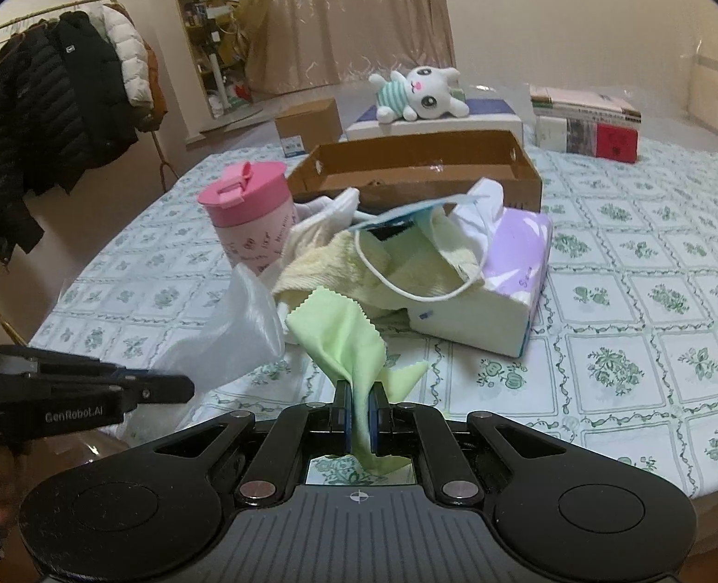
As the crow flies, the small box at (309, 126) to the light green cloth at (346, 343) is 715 mm.
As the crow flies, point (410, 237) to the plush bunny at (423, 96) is 477 mm.
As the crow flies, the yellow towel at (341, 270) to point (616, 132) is 637 mm.
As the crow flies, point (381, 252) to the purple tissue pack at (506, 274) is 99 mm.
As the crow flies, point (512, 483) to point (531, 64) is 1636 mm.
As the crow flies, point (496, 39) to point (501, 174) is 1115 mm.
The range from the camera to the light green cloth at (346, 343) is 148 mm.
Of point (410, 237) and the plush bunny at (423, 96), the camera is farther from the plush bunny at (423, 96).
